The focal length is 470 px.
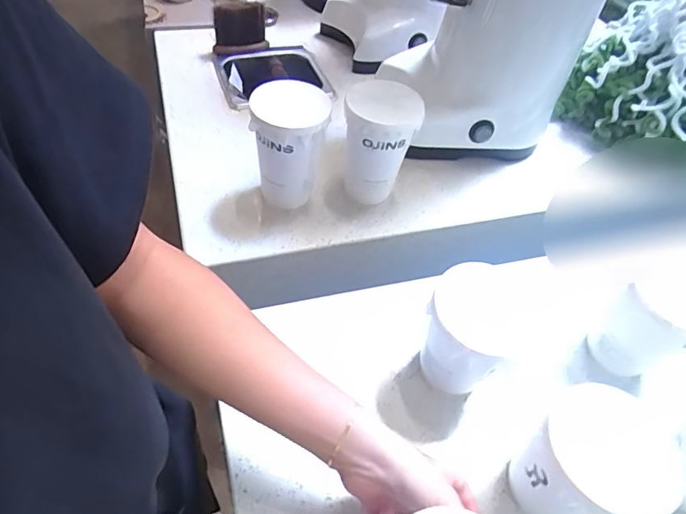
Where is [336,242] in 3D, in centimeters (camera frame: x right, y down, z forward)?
(-0.9, -1.8, 56.1)

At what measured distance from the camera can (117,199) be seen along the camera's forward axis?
0.26m

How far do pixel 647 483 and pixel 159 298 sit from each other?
350 millimetres

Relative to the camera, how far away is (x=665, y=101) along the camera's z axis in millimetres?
671

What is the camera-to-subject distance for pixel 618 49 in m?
0.71

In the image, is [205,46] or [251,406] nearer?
[251,406]

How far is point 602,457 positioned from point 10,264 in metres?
0.37

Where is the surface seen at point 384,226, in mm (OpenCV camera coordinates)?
(51, -39, 584)

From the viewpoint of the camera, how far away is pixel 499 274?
0.44m

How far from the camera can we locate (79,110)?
23.6 cm

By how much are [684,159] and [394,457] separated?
0.65m

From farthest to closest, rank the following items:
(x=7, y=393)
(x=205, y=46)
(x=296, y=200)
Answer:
(x=205, y=46)
(x=296, y=200)
(x=7, y=393)

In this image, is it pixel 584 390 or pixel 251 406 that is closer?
pixel 251 406

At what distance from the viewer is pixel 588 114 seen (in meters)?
0.75

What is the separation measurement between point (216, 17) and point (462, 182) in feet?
1.62

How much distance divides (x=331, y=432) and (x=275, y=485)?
11.5 centimetres

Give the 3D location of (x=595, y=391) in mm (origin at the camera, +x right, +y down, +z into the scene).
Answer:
(190, 101, 366)

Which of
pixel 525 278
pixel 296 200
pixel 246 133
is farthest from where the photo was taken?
pixel 246 133

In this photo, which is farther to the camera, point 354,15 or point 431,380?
point 354,15

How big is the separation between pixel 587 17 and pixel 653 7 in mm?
158

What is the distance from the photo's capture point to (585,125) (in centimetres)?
76.1

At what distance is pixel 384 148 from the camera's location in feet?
1.72

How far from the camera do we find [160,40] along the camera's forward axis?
794mm
